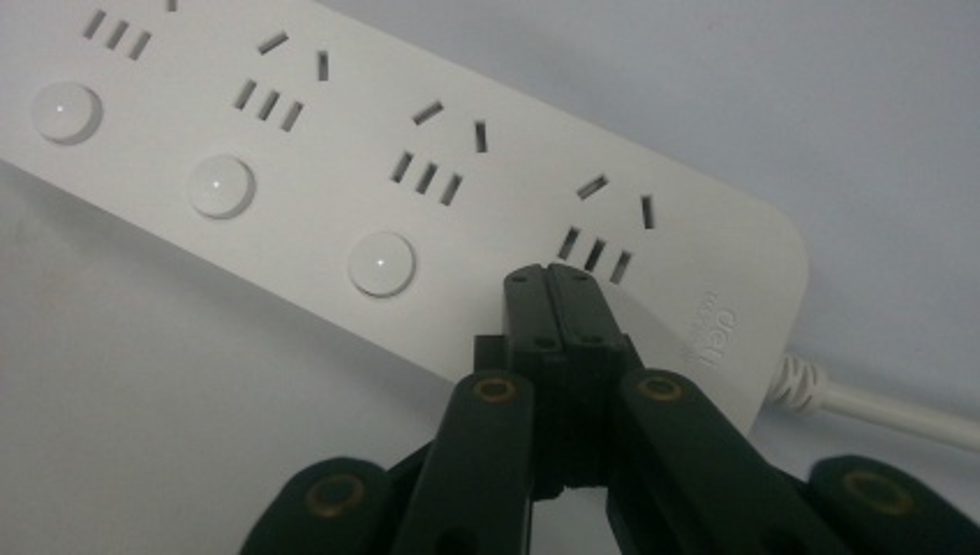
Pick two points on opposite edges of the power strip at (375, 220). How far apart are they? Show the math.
Physical span ≈ 6.4 cm
Edge pixels: (332, 319), (445, 63)
Span in the image = √((445 - 332)² + (319 - 63)²) = 280 px
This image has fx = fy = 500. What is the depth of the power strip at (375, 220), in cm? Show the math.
Distance from the camera = focal length · physical span / span in the image = 500 · 6.4 / 280 = 11.4 cm
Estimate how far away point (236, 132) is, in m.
0.116
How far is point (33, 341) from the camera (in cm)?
14.1
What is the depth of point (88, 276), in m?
0.143
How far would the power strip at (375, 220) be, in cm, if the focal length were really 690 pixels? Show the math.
Distance from the camera = focal length · physical span / span in the image = 690 · 6.4 / 280 = 15.8 cm
